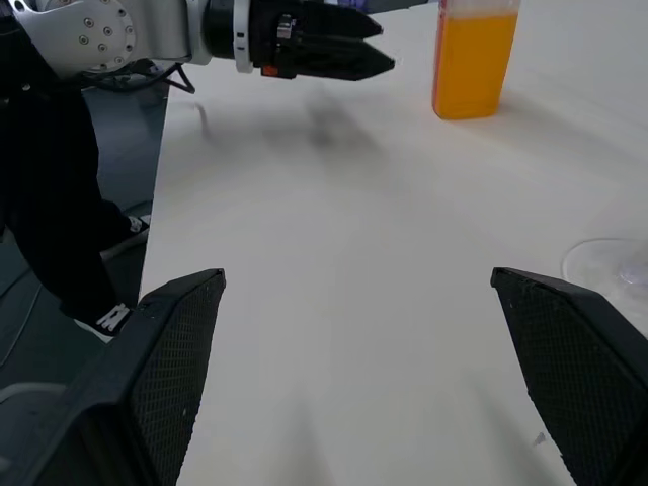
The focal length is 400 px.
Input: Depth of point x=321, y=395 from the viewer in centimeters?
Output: Approximately 17.7 cm
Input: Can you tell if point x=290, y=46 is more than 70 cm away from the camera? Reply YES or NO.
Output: NO
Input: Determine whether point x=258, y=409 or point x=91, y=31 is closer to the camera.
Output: Point x=258, y=409
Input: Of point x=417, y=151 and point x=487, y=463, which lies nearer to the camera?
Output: Point x=487, y=463
